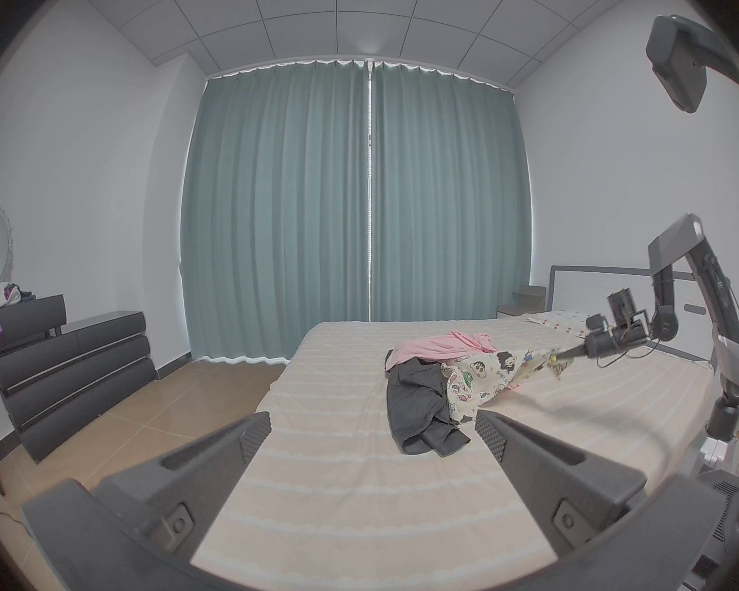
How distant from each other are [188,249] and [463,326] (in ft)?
7.589

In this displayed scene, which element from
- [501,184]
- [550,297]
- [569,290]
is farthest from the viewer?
[501,184]

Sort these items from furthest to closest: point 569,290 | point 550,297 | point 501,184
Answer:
1. point 501,184
2. point 550,297
3. point 569,290

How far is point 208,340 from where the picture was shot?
5.548ft

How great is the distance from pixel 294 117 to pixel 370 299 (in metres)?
1.742

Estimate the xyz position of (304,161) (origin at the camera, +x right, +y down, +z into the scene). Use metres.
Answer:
(-0.530, -1.104, 1.604)

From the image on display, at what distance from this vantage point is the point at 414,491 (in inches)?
10.77

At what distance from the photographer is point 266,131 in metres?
1.543

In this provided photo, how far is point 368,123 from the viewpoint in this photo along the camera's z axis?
160.7cm

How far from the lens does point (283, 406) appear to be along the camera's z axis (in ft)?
1.723

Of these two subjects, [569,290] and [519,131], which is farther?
[519,131]

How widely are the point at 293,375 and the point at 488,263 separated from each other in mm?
1856

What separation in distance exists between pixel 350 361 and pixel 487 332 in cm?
86.8

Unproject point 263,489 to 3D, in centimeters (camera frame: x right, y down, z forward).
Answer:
(-17.9, 32.1, 26.1)

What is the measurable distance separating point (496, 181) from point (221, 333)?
2.900 meters

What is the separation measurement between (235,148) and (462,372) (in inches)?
90.72

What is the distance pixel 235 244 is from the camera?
163.6cm

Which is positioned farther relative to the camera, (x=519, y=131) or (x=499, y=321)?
(x=519, y=131)

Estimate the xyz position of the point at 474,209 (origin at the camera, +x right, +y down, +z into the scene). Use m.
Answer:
(0.927, -0.779, 1.773)

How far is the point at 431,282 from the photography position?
5.919ft

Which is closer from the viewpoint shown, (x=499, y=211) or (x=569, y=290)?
(x=569, y=290)

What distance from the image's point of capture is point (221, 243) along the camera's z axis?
1621mm

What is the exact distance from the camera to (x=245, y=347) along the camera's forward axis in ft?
5.717
